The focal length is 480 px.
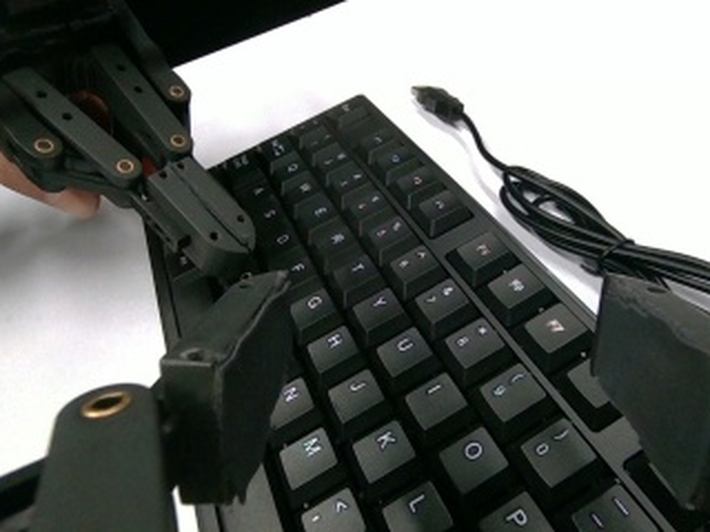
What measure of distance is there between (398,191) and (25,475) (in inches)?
6.61

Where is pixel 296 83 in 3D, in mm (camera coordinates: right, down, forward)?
(-38, -122, 324)

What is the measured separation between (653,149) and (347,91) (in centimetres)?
17.8

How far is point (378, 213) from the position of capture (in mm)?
191

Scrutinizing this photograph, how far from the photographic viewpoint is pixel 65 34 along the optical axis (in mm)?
176

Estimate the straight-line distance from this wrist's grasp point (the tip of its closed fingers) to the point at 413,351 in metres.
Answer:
0.040

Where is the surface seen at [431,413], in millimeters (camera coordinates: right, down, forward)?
(21, 41, 132)

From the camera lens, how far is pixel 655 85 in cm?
23.0

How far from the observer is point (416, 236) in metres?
0.178

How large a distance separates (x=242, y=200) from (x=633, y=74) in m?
0.210

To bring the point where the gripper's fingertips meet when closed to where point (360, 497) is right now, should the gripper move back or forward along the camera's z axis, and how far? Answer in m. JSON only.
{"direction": "forward", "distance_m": 0.018}

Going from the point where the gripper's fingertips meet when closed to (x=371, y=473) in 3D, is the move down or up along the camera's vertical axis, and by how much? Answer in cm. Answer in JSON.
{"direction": "down", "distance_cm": 4.8}

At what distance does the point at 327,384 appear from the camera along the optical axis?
152 mm

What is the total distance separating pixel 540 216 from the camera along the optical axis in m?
0.181

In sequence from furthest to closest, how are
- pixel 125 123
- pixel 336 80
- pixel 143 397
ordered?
pixel 336 80 > pixel 125 123 > pixel 143 397

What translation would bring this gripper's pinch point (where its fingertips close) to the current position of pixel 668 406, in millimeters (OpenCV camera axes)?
(32, 16, -39)

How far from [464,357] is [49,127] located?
0.501 ft

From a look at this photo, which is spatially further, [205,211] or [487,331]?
[205,211]

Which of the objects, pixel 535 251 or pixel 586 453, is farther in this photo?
pixel 535 251

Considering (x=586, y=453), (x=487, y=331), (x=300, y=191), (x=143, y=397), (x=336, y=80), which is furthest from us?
(x=336, y=80)

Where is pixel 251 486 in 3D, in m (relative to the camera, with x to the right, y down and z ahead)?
(-0.028, 0.061, 0.135)

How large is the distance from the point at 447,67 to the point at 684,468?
27.0cm

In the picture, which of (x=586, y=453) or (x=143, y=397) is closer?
(x=143, y=397)

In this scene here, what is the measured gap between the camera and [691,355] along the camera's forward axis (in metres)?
0.067

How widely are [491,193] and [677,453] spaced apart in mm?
155

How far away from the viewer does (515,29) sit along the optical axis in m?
0.299

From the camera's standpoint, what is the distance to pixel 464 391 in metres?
0.139
